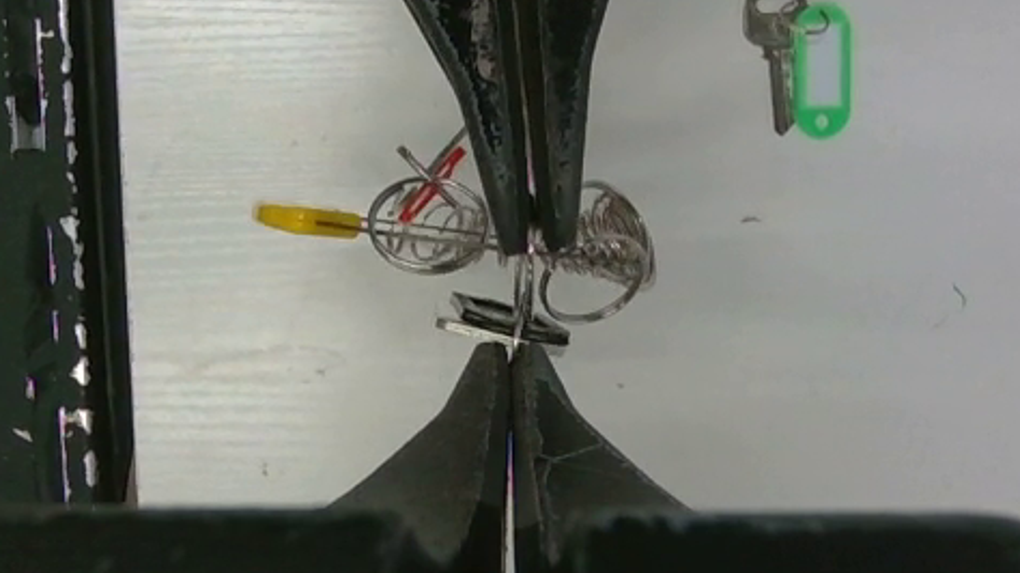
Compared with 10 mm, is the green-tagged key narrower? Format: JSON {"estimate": false}
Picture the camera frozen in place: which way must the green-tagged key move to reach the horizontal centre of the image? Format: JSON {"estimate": "left"}
